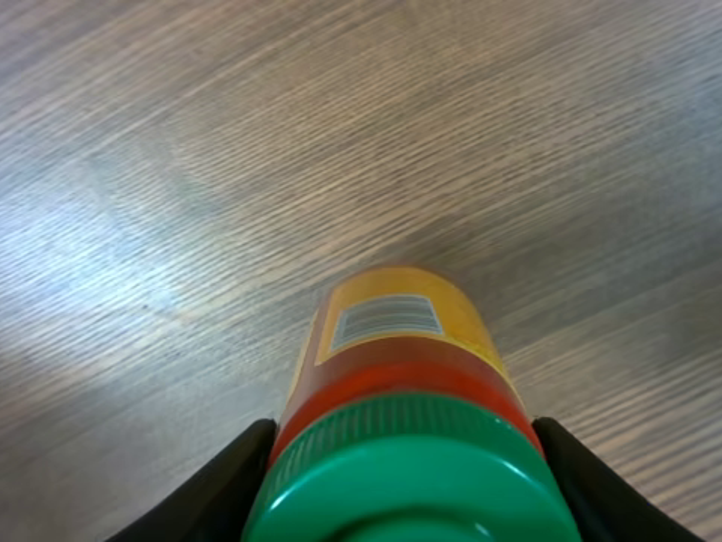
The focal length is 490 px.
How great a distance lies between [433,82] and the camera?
236mm

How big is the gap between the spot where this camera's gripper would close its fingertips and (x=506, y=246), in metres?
0.17

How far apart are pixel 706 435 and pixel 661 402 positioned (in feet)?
0.12

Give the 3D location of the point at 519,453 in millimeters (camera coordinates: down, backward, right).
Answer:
(25, -64, 21)

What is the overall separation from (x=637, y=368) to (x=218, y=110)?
25.4 centimetres

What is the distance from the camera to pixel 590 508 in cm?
5.9

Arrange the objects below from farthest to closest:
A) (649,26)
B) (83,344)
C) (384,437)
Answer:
(83,344)
(649,26)
(384,437)

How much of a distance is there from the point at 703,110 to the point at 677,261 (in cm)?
7.7

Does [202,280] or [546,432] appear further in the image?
[202,280]

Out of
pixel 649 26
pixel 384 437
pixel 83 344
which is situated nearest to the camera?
pixel 384 437

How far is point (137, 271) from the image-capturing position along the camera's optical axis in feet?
0.84

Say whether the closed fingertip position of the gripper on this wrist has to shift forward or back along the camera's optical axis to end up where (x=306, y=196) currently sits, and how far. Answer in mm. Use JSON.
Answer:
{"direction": "forward", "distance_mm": 151}

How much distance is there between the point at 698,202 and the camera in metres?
0.24

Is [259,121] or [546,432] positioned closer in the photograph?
[546,432]

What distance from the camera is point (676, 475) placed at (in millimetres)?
259

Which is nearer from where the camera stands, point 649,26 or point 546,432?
point 546,432

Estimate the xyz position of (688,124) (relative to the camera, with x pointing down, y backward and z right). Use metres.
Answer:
(-0.075, -0.232, 0.166)

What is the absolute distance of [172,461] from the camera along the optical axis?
0.27 metres

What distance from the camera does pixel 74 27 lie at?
240mm

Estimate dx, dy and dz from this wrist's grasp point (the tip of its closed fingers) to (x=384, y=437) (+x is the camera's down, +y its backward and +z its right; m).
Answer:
(-0.013, 0.032, -0.005)

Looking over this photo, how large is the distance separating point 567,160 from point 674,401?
0.15m

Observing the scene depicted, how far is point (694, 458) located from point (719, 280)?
0.10 m

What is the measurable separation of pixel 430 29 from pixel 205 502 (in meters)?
0.23

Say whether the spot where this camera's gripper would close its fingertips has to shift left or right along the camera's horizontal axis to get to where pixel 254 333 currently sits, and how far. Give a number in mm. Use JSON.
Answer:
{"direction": "left", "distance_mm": 62}

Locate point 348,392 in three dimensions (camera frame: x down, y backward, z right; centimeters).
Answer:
(1.9, -7.7, -0.2)

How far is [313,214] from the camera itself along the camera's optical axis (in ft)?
0.81

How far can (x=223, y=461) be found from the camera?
0.246 feet
